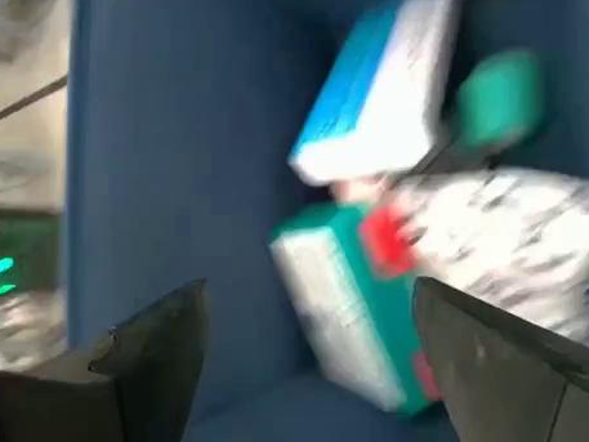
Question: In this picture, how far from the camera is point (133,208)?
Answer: 27cm

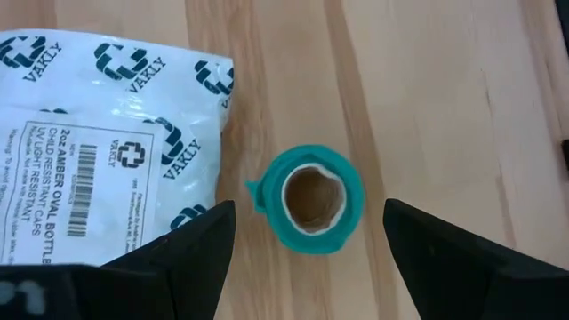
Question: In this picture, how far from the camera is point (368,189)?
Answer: 17cm

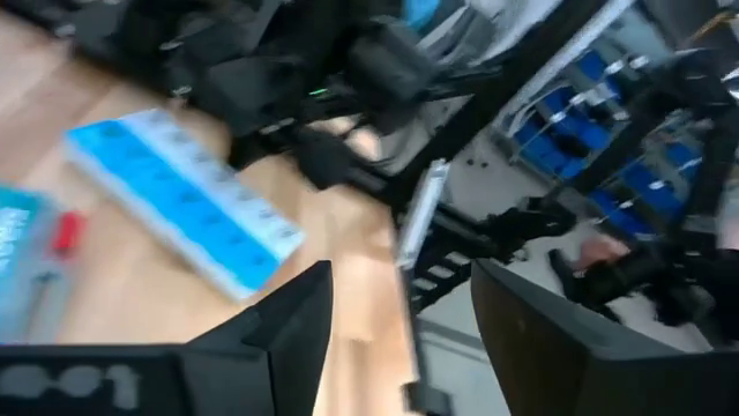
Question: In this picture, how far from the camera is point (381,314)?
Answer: 41cm

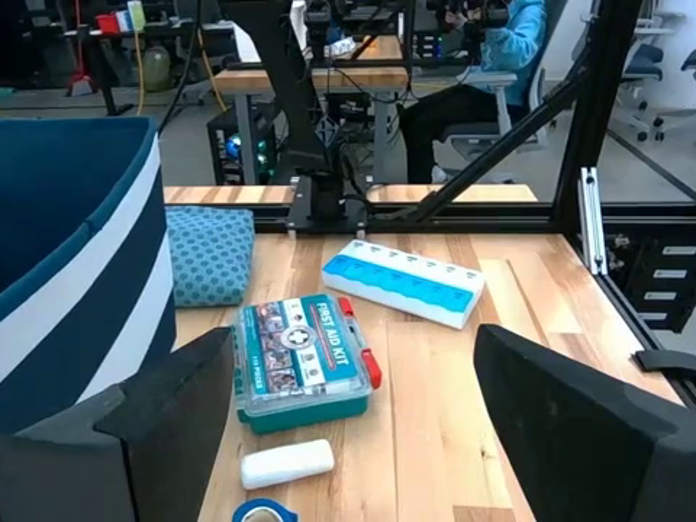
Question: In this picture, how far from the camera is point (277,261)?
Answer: 68cm

